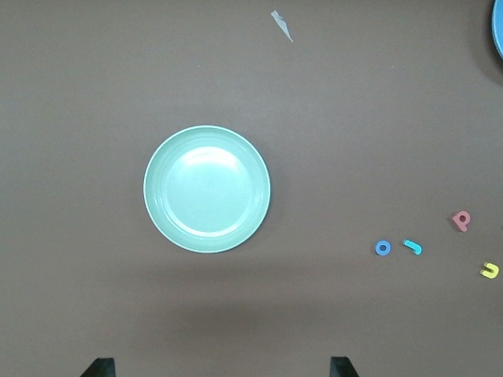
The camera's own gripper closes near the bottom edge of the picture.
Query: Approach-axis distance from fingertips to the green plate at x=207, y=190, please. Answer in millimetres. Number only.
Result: 432
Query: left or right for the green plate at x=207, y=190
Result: left
